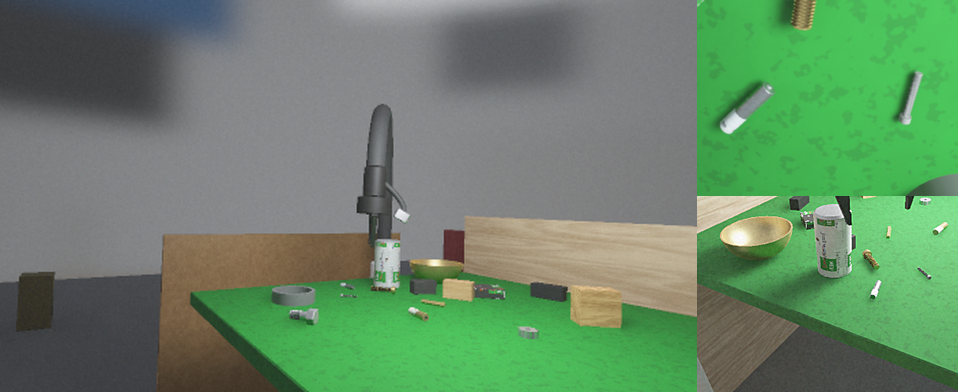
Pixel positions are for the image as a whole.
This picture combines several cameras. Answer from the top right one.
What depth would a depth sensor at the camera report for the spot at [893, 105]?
around 21.4 cm

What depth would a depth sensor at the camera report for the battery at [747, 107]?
around 19.7 cm

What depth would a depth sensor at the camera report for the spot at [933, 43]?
around 19.1 cm

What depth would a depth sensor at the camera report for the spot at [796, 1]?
around 16.0 cm

